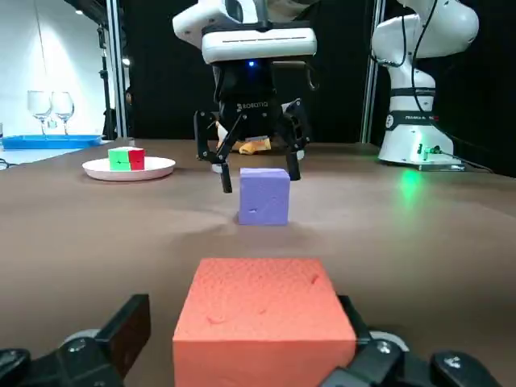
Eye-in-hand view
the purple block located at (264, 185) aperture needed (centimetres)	5.8
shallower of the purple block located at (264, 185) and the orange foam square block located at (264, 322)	orange foam square block
